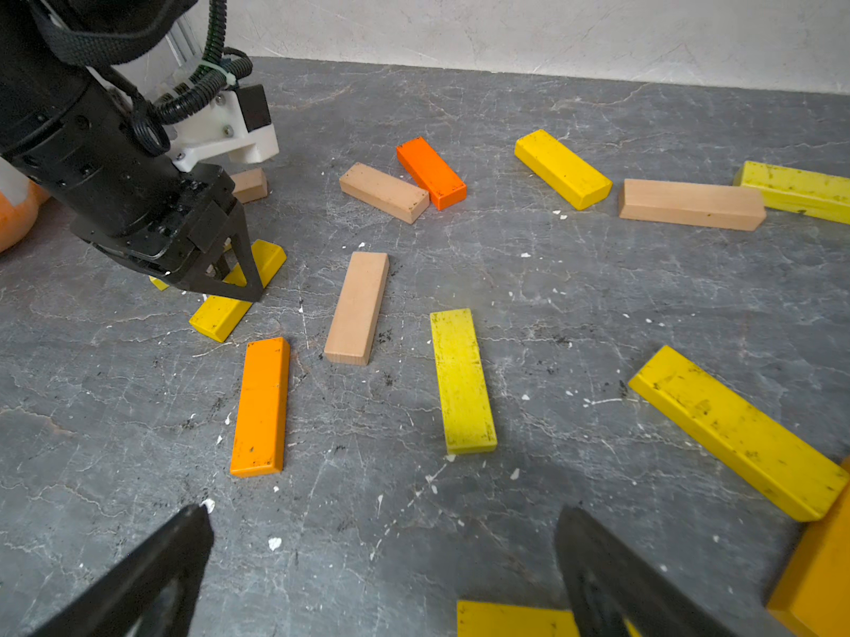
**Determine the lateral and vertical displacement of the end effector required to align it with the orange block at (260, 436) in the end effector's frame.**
82 mm left / 75 mm down

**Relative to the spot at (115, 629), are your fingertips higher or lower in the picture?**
higher

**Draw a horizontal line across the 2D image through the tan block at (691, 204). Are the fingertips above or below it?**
below

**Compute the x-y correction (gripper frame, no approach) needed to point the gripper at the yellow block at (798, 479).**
200 mm right / 56 mm down

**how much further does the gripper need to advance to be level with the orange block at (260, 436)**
108 mm

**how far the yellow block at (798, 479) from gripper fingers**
217 mm

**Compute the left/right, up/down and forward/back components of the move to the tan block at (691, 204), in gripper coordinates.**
229 mm right / 39 mm up / 218 mm forward

